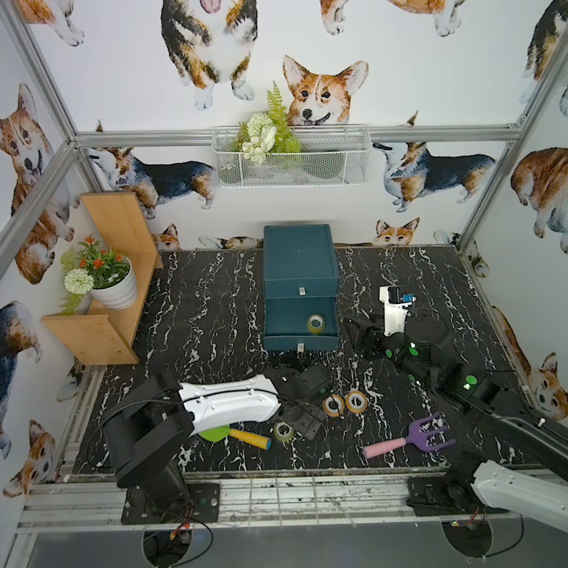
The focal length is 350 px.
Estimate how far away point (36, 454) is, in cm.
79.1
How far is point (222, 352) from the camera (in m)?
0.987
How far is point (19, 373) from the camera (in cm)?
72.8
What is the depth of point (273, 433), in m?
0.839
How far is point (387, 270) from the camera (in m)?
1.183
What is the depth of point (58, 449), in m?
0.874
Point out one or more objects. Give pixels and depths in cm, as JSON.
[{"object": "purple pink toy fork", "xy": [419, 437], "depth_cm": 83.9}, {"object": "green fern white flowers", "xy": [262, 134], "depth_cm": 80.4}, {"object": "white potted flower plant", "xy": [90, 270], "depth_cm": 88.9}, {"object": "wooden corner shelf", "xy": [104, 335], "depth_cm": 83.9}]
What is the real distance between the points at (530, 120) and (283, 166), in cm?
64.9
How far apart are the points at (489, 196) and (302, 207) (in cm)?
57.9
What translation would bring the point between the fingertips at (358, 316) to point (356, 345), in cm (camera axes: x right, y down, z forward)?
-1.9, 4.7, -7.7
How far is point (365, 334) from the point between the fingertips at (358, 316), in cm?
9.6
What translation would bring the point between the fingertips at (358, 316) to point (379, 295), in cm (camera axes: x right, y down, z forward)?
2.3, -4.8, -8.3
